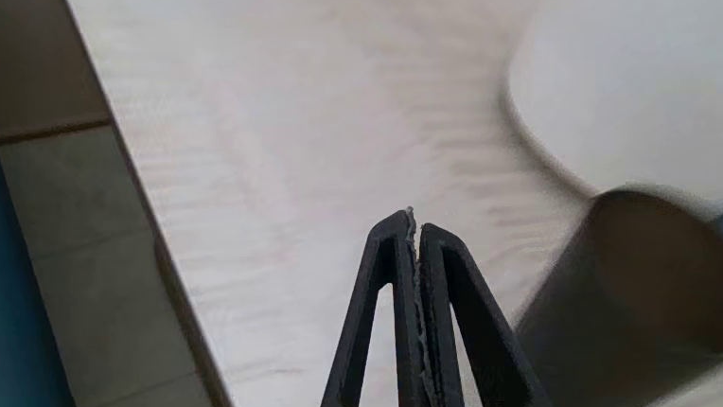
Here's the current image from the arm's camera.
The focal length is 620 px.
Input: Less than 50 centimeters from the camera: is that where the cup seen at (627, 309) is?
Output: yep
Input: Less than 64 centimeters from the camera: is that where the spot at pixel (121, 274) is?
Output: nope
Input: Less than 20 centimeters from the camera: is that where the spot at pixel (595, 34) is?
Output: nope
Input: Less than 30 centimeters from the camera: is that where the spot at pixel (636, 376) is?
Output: yep
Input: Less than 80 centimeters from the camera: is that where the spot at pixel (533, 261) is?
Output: yep
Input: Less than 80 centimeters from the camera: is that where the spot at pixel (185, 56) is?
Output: yep
